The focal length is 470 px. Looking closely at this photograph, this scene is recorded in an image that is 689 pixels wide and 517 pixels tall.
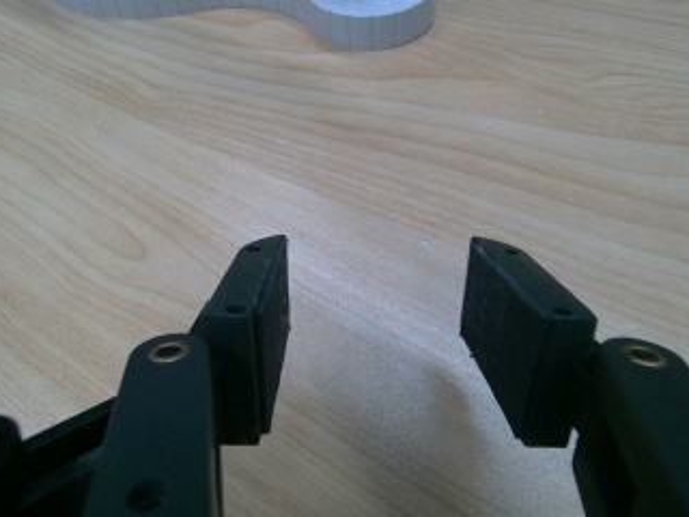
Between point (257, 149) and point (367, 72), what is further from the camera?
point (367, 72)

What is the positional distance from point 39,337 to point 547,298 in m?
0.132

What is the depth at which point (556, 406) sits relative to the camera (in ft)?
0.247

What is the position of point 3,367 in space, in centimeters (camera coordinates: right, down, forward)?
(-9.3, 3.0, 12.6)

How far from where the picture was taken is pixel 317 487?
0.105 metres

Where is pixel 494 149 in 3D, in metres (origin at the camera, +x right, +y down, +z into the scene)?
(0.053, -0.038, 0.165)

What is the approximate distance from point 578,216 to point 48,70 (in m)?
0.227

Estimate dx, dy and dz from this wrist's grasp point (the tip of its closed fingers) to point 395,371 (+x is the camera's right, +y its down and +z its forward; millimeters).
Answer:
(5, 23, 8)

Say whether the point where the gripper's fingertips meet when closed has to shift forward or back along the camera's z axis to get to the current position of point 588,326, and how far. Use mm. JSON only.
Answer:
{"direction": "back", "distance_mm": 42}

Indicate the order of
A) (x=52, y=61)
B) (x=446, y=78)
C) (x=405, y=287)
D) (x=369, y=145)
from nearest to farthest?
(x=405, y=287) → (x=369, y=145) → (x=446, y=78) → (x=52, y=61)

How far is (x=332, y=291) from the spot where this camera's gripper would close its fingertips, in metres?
0.025

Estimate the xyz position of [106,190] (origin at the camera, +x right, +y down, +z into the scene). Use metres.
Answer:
(-0.083, -0.024, 0.162)

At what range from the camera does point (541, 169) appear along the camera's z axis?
0.158 metres

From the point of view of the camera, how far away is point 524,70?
0.190 m

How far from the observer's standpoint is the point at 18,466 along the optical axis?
5.5 centimetres

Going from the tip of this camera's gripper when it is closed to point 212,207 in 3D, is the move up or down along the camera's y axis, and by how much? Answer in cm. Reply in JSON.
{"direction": "up", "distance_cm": 2.3}

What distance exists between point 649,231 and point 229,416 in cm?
13.3

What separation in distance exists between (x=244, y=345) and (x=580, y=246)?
11.0 centimetres

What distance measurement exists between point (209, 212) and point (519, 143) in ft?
0.361

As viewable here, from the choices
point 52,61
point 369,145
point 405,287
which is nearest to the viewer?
point 405,287

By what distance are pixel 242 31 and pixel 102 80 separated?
0.218 feet

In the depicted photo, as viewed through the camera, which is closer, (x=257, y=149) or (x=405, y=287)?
(x=405, y=287)

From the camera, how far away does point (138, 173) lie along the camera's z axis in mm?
166

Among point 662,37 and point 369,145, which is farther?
point 662,37

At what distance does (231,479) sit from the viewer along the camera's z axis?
0.107m

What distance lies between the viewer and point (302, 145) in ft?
0.559

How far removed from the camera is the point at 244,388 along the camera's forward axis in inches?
2.90
